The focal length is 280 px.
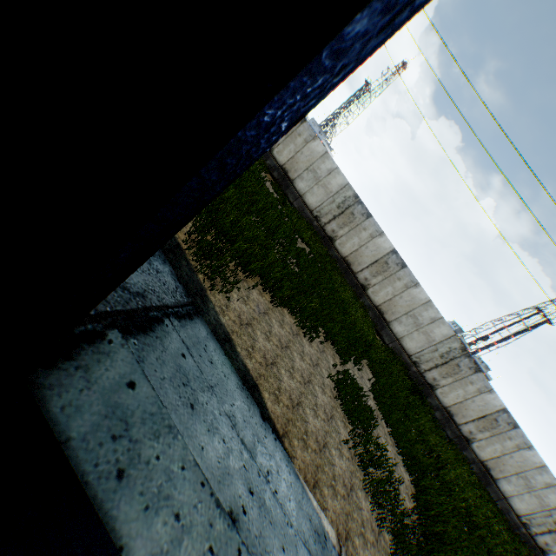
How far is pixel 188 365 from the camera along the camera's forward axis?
141 inches

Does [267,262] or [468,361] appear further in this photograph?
[468,361]

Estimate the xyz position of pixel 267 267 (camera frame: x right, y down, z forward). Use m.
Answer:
(-0.32, -0.32, 8.20)

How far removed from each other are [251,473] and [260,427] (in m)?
1.01

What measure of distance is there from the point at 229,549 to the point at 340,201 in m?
17.2

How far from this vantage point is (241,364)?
5.11m

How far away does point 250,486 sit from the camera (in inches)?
127

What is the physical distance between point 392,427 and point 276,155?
1645 centimetres

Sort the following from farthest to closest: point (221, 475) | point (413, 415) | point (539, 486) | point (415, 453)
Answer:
point (539, 486) > point (413, 415) > point (415, 453) > point (221, 475)

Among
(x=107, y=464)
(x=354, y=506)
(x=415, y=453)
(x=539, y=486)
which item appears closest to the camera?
(x=107, y=464)

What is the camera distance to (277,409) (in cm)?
524

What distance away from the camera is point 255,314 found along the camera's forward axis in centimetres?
658

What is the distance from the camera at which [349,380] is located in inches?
361

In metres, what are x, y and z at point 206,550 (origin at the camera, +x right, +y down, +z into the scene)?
(-0.59, 2.25, 2.29)

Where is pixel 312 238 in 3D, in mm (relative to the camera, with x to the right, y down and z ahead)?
(2037, -2346, 16500)

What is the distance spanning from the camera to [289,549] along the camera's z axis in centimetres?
317

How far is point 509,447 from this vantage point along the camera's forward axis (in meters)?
16.1

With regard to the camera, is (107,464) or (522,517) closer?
(107,464)

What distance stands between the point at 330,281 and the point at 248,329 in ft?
29.4

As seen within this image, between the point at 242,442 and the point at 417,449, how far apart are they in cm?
968

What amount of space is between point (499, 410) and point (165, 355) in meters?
20.2

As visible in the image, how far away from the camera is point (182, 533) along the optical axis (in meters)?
2.22

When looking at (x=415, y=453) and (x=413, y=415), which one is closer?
(x=415, y=453)
